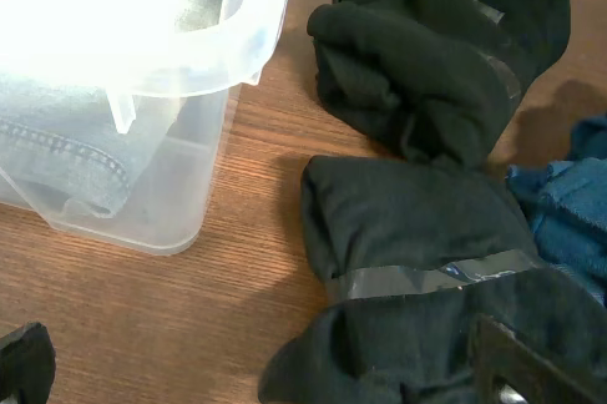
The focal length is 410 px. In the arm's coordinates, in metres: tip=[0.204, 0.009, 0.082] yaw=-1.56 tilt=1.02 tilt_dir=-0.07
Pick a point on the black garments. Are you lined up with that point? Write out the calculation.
Black garments: pixel (416, 217)
Spot straight below the gripper: (215, 398)
Error right in the image ≈ 0.089 m
Error up in the image ≈ 0.075 m
Image right, in the arm's axes = (cos(yaw), sin(yaw)) = (cos(-1.56), sin(-1.56)) = (0.011, -1.000)
Image up, in the arm's axes = (-sin(yaw), cos(yaw)) = (1.000, 0.011)
Move = error right × image right + error up × image up = 0.089 × (0.011, -1.000) + 0.075 × (1.000, 0.011) = (0.076, -0.088) m
Goal = tip + move = (0.204, 0.009) + (0.076, -0.088) = (0.280, -0.079) m
Distance to move = √(0.076² + (-0.088)²) = 0.116 m
Lined up (within 0.02 m)? 0.116 ≥ 0.02, so no
